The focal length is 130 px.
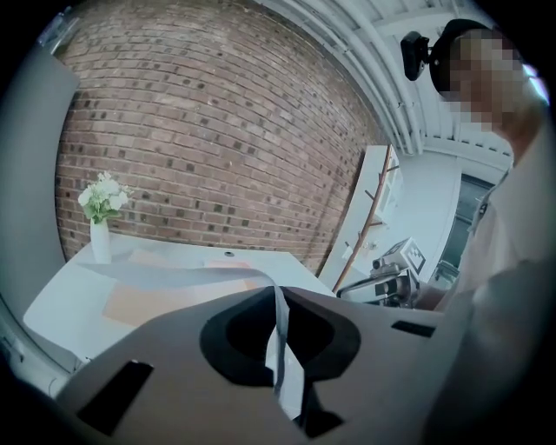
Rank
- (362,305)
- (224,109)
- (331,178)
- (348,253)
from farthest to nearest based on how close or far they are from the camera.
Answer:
(331,178) > (348,253) > (224,109) > (362,305)

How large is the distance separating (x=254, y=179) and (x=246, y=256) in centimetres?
45.7

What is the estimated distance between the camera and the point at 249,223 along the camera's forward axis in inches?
32.19

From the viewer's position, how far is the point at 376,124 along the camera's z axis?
1.128 metres

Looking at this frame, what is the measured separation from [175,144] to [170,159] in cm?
7.5

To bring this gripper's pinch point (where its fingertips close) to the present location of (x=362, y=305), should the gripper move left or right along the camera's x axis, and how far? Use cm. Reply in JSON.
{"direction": "right", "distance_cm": 4.7}

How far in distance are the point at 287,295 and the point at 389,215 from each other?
1844mm

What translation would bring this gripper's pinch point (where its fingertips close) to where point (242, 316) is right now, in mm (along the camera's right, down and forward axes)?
(-27, 3, -42)

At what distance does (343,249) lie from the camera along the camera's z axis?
1164mm

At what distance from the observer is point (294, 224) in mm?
995

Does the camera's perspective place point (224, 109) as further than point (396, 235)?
No

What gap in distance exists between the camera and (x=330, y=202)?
112.3 cm

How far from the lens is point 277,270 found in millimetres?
715

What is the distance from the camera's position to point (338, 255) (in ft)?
3.935

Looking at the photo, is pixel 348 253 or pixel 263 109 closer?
pixel 263 109

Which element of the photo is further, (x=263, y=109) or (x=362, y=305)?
(x=263, y=109)

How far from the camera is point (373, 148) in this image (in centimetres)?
100.0

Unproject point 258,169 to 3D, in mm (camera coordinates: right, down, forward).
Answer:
(-92, -313, 726)

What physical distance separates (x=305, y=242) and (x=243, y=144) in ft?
2.894

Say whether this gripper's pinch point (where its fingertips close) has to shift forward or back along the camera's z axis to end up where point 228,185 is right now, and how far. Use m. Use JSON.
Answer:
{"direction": "forward", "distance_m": 0.570}

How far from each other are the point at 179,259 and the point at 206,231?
22.4cm

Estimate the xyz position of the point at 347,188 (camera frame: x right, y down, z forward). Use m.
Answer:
(0.716, -0.344, 1.175)

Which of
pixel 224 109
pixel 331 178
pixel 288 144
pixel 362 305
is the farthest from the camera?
pixel 331 178

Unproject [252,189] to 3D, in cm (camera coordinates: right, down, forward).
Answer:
(-12.9, -19.5, 75.2)

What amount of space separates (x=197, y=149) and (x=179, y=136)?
0.370 feet

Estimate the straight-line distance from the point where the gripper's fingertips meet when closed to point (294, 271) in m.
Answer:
0.702

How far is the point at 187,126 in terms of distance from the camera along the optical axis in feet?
1.568
